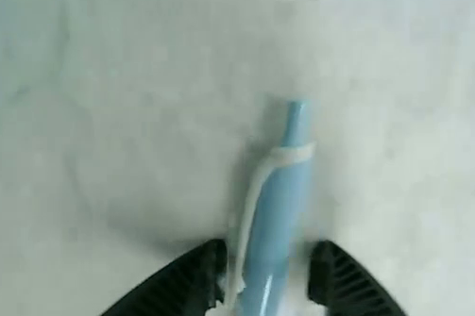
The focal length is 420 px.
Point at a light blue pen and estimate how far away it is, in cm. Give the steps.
Position in the image: (276, 199)
Endpoints: (235, 257), (287, 268)
Size in the image = sqrt((287 - 235)^2 + (268 - 257)^2) = 53 px
Actual size ≈ 1.8 cm
Depth = focal length * actual size / size in the image = 420 * 1.8 / 53 = 14.3 cm
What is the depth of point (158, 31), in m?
0.122
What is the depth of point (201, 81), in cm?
12.7
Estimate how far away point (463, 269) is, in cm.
15.4
